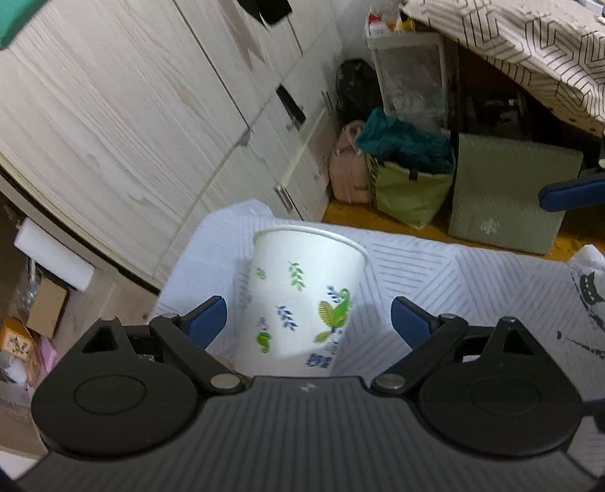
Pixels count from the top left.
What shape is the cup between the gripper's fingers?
It is a round cup whose sides taper, with one end wider than the other.
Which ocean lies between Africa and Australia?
The Indian Ocean lies between Africa and Australia.
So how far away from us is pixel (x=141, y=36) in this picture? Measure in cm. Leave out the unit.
30.4
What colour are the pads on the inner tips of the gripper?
Dark blue
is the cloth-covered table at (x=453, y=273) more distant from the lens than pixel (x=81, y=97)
No
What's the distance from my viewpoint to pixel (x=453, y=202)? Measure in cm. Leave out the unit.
74.4
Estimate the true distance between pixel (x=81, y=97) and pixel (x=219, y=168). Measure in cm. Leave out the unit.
31.3
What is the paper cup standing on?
The paper cup is standing on a surface covered with a pale patterned cloth.
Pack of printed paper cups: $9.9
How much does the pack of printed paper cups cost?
$9.9
